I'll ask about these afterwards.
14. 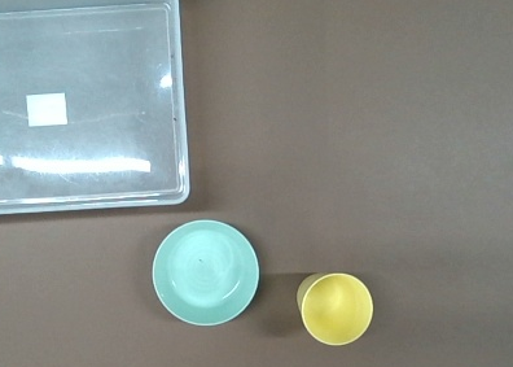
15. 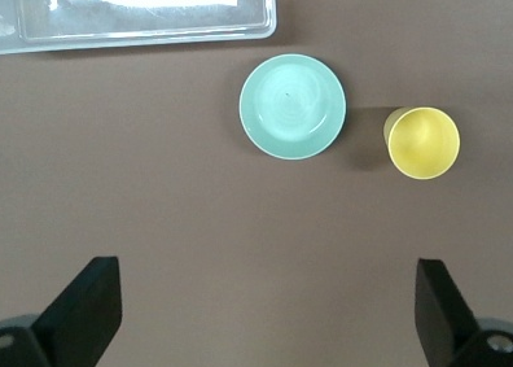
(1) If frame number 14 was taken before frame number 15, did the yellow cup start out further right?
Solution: no
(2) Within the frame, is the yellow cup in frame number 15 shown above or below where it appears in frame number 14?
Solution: above
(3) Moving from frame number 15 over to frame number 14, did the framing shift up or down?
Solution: up
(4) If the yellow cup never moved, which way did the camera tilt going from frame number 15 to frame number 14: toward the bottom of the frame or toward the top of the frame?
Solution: toward the top of the frame
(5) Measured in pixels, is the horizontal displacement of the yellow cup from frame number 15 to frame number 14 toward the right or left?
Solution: left
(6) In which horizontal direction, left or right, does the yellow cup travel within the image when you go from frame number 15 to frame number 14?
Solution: left
